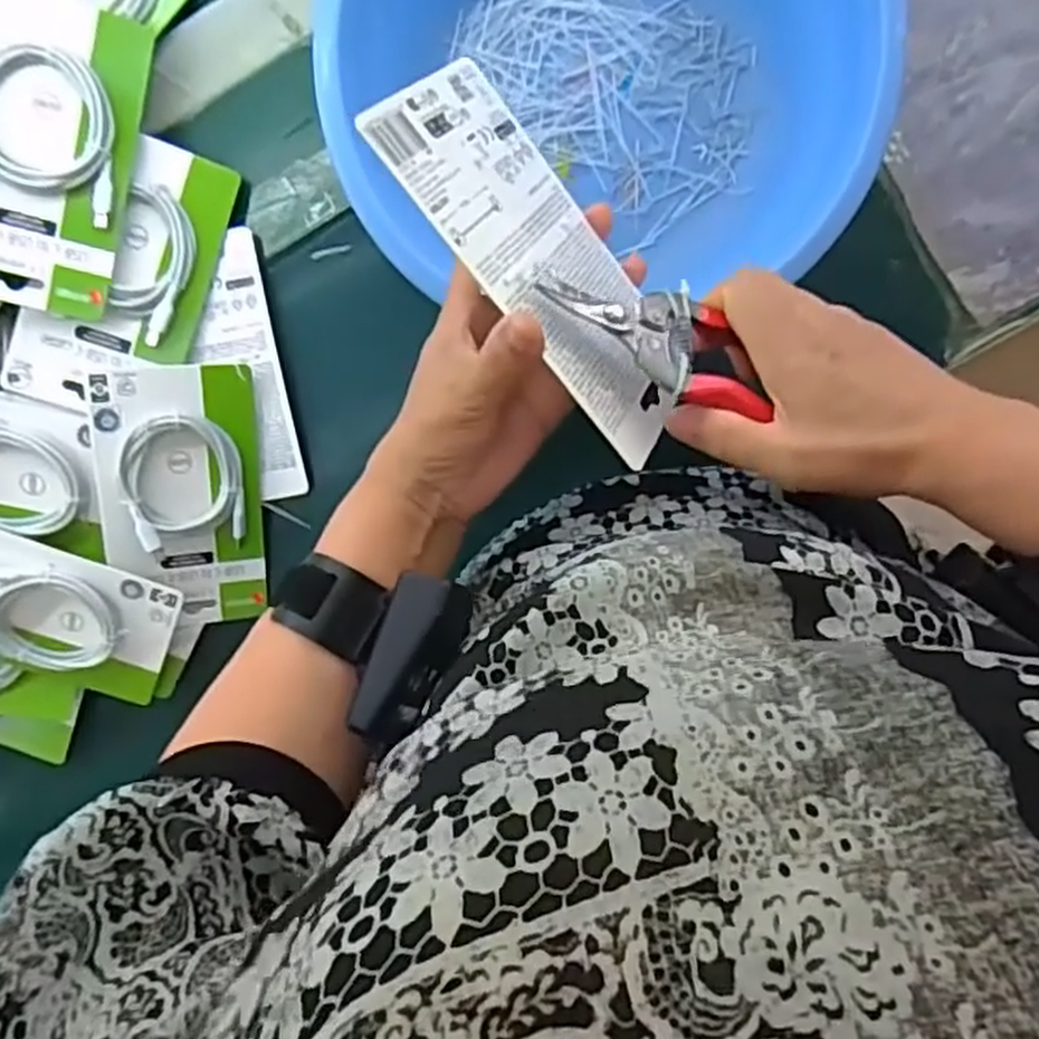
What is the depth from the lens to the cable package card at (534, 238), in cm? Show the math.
Edge pixels: (397, 91), (663, 430)
Physical size across the view ≈ 19.1 cm
Apparent size = √((663 − 397)² + (430 − 91)²) = 431 px
Focal length ≈ 860 px
Distance = focal length × physical size / apparent size = 860 × 19.1 / 431 = 38.1 cm
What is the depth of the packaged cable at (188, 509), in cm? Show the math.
Edge pixels: (182, 365), (199, 620)
Physical size across the view ≈ 17.1 cm
Apparent size = √((199 − 182)² + (620 − 365)²) = 256 px
Distance = focal length × physical size / apparent size = 860 × 17.1 / 256 = 57.4 cm
